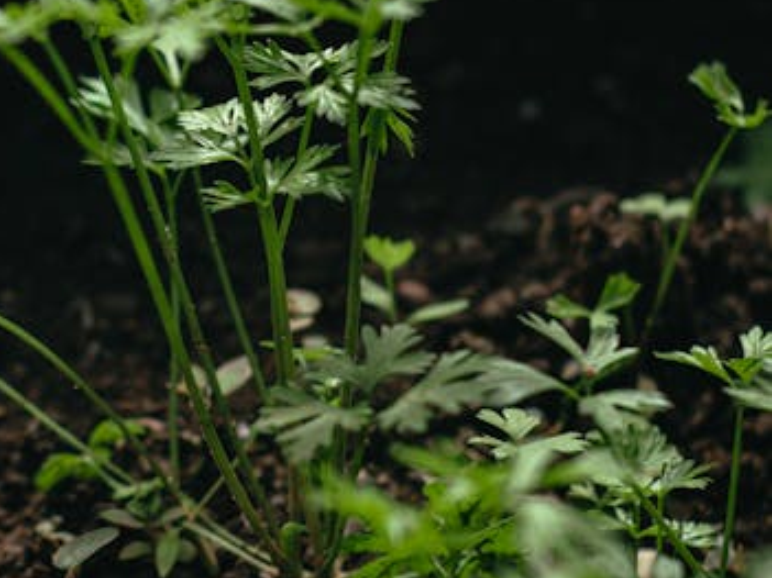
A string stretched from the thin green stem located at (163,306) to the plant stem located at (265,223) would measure 2.7 centimeters.
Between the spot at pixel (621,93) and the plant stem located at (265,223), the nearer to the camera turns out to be the plant stem located at (265,223).
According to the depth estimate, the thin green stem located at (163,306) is 60.3 centimeters from the camera.
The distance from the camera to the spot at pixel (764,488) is 68.5 centimeters.
